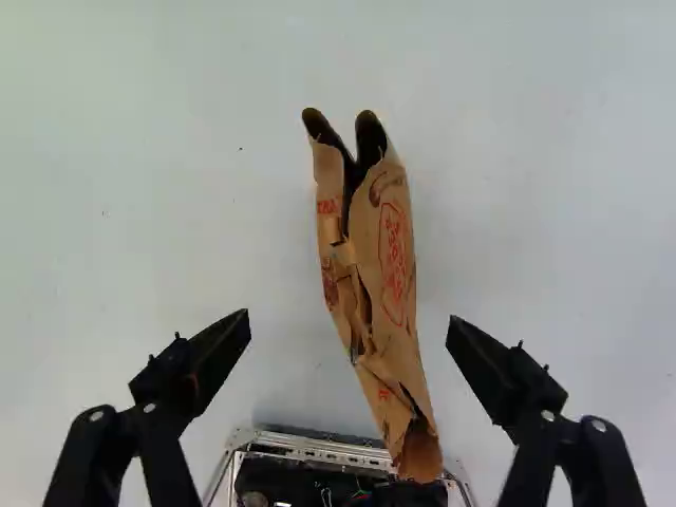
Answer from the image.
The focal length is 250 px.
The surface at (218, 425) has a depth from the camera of 67.7 cm.
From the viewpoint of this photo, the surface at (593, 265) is 59.4 cm away.
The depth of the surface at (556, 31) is 49.9 cm.
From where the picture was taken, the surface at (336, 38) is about 50.4 cm away.
